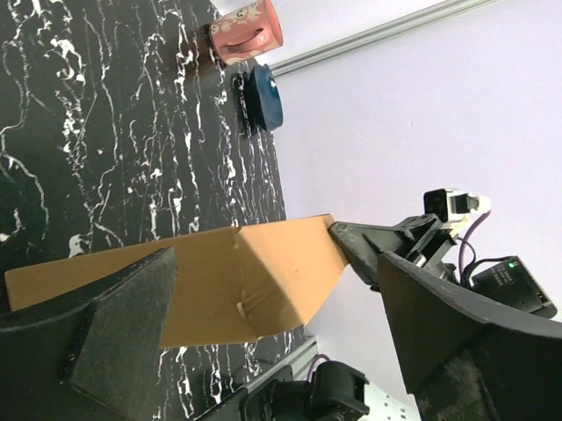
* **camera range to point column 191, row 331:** 188 millimeters
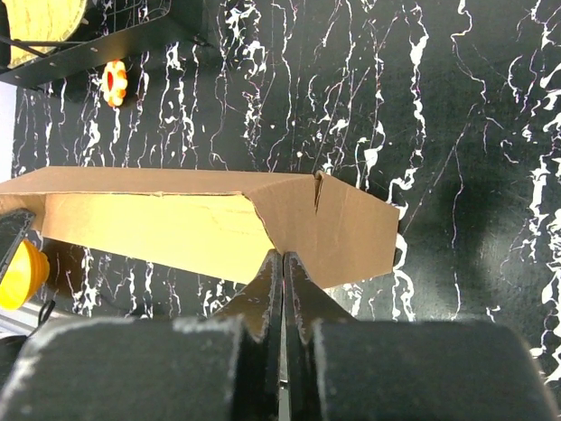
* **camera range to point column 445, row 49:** 325 millimeters
